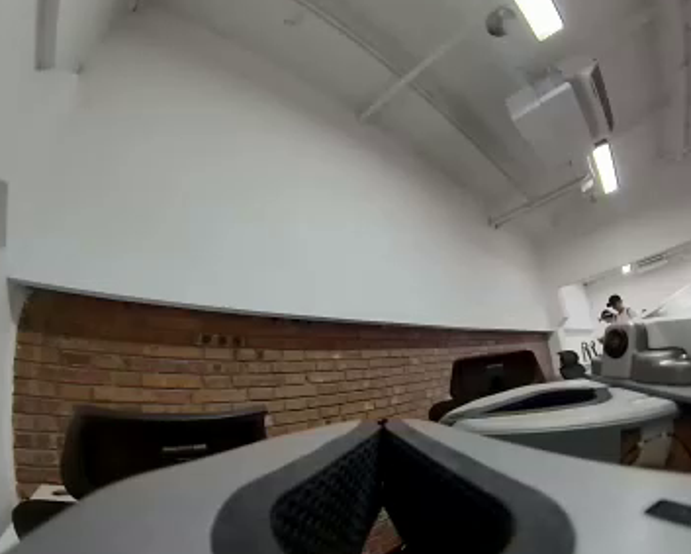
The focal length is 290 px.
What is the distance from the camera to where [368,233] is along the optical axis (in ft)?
6.89

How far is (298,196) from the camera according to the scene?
177.0 cm

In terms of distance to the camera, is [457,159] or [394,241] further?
[457,159]

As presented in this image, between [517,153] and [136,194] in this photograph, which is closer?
[136,194]

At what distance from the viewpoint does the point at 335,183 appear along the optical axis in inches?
79.12

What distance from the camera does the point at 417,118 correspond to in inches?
100.10

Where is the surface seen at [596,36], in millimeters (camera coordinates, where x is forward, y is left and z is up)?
(1642, -2214, 2224)

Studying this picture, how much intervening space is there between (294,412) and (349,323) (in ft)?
2.17

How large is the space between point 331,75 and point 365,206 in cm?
111.5

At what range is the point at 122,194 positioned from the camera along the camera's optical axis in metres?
1.09

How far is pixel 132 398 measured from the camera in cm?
100.0

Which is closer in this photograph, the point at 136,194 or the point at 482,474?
the point at 482,474

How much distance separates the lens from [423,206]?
2.74 metres

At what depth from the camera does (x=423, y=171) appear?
9.637ft

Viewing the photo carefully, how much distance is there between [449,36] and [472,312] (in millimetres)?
2561

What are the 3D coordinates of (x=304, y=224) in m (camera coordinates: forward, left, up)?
(1.745, 0.248, 0.315)

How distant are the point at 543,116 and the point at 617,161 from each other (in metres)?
2.61

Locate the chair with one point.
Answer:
(153, 447)
